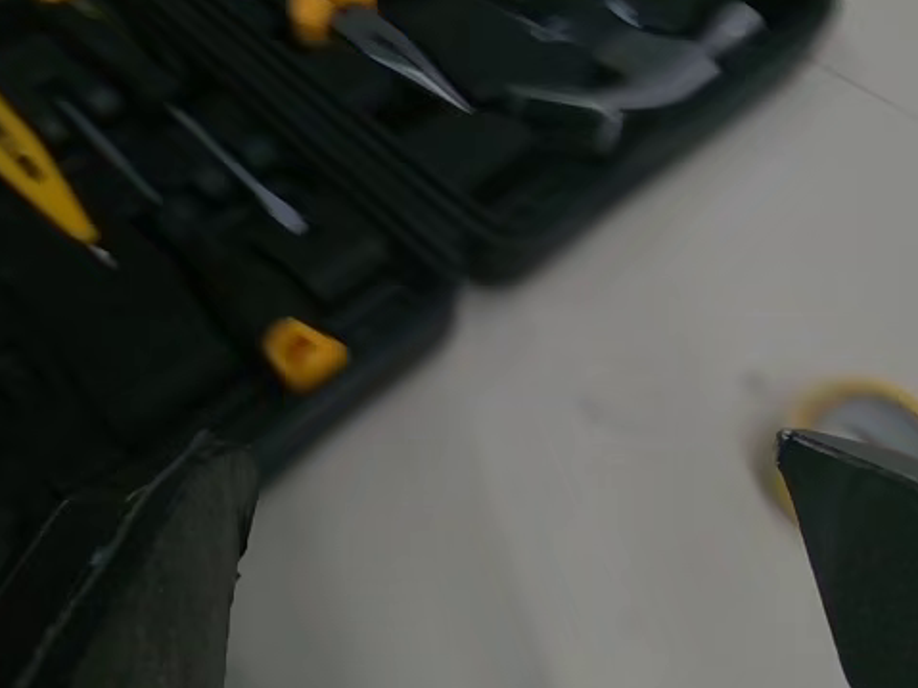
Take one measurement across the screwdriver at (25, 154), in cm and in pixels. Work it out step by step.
Physical size ≈ 1.9 cm
Edges: (0, 177), (40, 141)
Size in pixels = √((40 - 0)² + (177 - 141)²) = 54 px
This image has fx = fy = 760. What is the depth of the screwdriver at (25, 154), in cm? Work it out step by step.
Distance from the camera = focal length · physical size / size in pixels = 760 · 1.9 / 54 = 26.7 cm
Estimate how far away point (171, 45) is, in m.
0.276
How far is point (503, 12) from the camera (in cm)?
27.9
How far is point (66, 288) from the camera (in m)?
0.226
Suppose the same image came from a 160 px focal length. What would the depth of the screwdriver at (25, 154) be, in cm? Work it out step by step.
Distance from the camera = focal length · physical size / size in pixels = 160 · 1.9 / 54 = 5.6 cm
